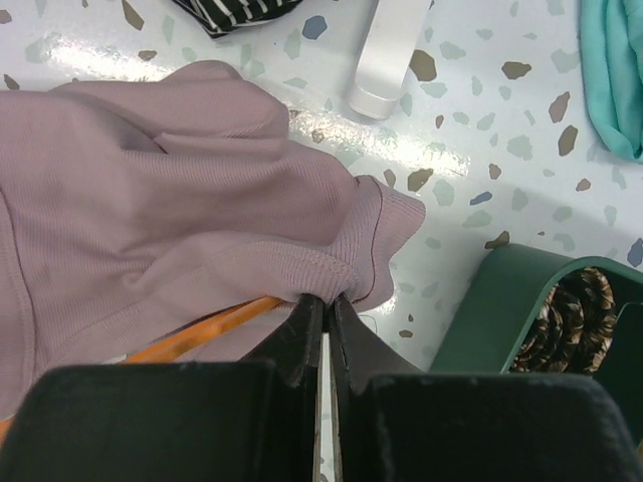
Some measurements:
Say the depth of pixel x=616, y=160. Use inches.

~10.7 inches

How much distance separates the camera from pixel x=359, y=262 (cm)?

~14.3 centimeters

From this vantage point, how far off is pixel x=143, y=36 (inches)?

~9.1 inches

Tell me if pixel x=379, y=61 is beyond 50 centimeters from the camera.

no

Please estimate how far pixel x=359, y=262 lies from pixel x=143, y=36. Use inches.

~7.8 inches

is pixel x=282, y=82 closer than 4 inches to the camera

no

